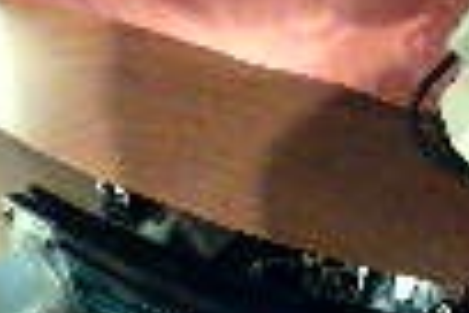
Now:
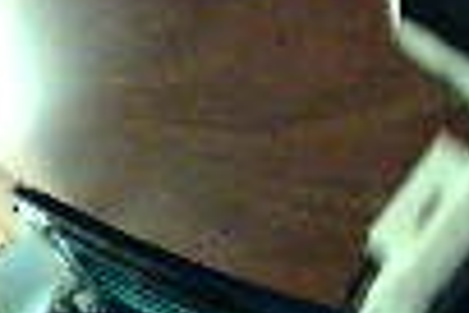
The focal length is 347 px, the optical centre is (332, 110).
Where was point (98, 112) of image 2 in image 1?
[286, 104]
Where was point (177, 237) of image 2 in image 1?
[319, 231]
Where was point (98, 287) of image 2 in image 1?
out of view
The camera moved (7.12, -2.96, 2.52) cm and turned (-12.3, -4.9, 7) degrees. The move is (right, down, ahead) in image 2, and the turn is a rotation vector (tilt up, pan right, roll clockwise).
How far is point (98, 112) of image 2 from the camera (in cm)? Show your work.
Same point in image 1: (286, 104)
Lens distortion: too large to triangulate
Estimated depth ≈ 10.5 cm
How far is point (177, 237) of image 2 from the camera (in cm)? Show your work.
Same point in image 1: (319, 231)
Lens distortion: too large to triangulate
Estimated depth ≈ 12.3 cm
